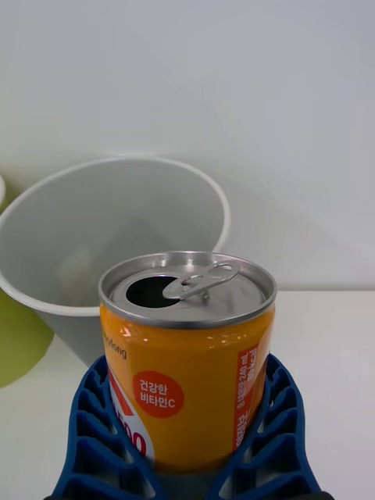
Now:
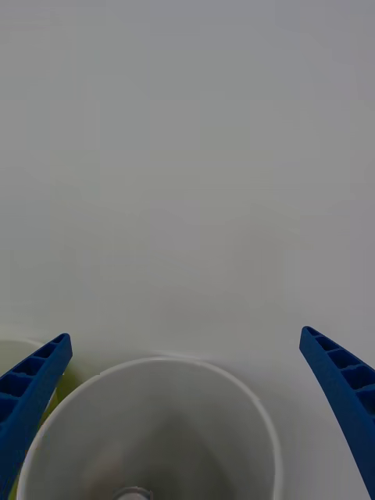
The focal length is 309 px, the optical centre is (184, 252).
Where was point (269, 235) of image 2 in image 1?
out of view
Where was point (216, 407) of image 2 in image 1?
[175, 201]
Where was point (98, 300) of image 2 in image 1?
[32, 99]
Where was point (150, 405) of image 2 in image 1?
[111, 211]
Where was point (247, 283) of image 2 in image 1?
[194, 50]
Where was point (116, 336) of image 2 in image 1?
[62, 144]
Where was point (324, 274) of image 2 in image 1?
[277, 27]
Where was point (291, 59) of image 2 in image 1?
out of view
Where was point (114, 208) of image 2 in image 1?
out of view
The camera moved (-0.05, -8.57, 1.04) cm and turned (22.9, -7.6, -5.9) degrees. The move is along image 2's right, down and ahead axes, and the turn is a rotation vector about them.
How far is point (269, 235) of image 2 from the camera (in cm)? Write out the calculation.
Same point in image 1: out of view, so can't triangulate
Depth ≈ 27.3 cm
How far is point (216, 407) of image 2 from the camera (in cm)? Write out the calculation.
Same point in image 1: (175, 201)
Lens distortion: small
Without the rotation = (175, 201) rotated by (-22.9, 7.6, 5.9) degrees = (216, 328)
Shift in y = 328 − 407 = -79 px
Pixels from centre = 328 − 252 = 76 px
Depth = (focal length × move down − pixels from centre × move ahead) / shift = (309 × (-8.57) − 76 × 1.04) / (-79) = (-2648.13 − 79.04) / (-79) = -2727.17 / (-79) = 34.5 cm
